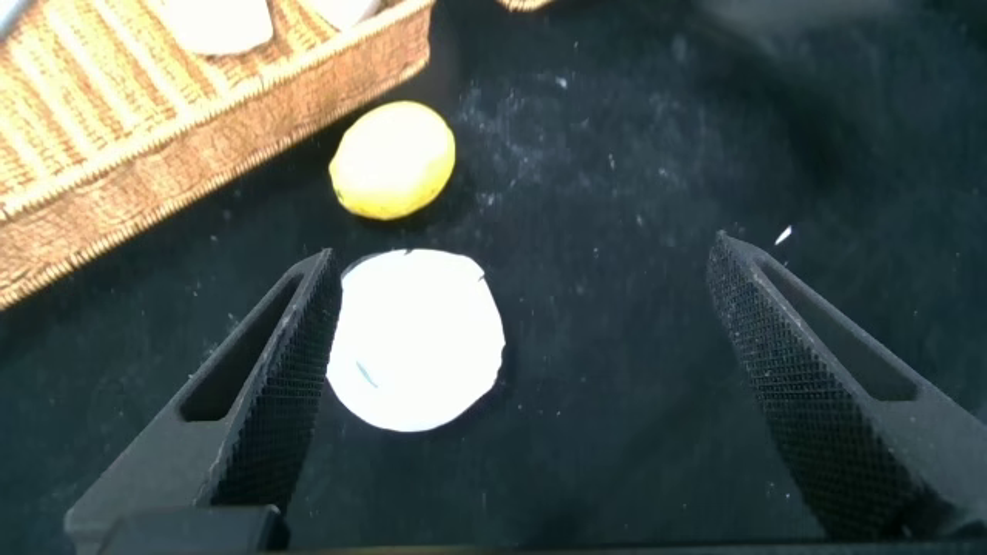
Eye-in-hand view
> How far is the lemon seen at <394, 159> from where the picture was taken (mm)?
290 mm.
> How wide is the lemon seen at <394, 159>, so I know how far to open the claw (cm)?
8.0 cm.
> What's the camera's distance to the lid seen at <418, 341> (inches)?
11.2 in.
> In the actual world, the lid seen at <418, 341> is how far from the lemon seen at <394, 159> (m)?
0.106 m.
